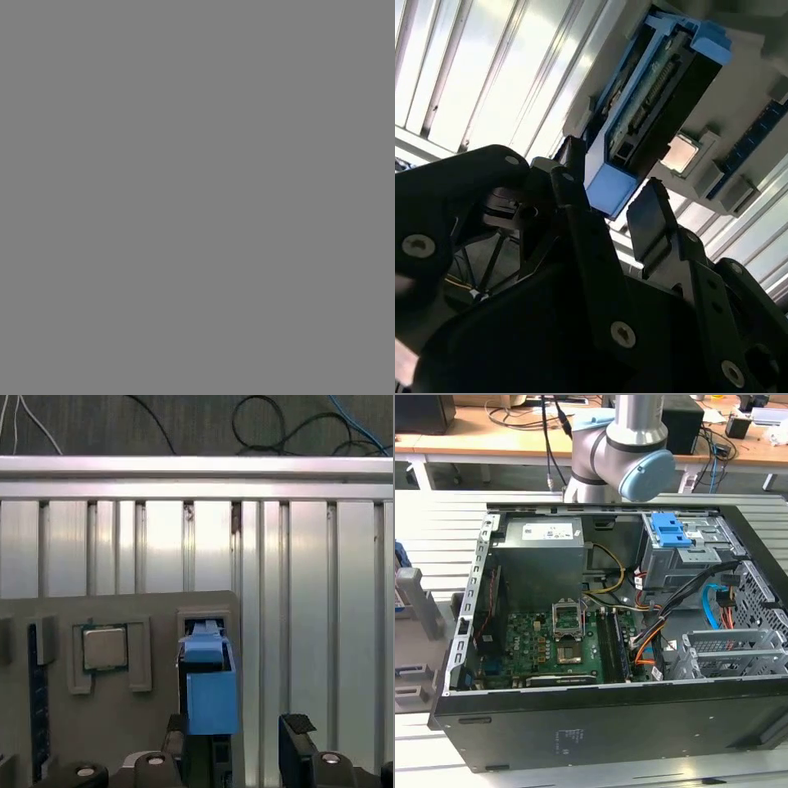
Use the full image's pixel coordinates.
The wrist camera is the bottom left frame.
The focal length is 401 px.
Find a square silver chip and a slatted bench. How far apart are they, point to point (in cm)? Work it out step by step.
Square silver chip: pixel (104, 647), depth ≈ 31.0 cm
Slatted bench: pixel (375, 614), depth ≈ 33.6 cm
Difference in the image plane ≈ 22.3 cm
Depth difference = 33.6 - 31.0 = 2.6 cm
Distance = sqrt(difference in the image plane^2 + depth difference^2) = sqrt(22.3^2 + 2.6^2) = 22.5 cm
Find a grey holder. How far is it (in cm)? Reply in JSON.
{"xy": [109, 735], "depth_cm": 31.8}
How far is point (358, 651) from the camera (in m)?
0.333
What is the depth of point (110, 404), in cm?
118.4
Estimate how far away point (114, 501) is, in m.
0.333
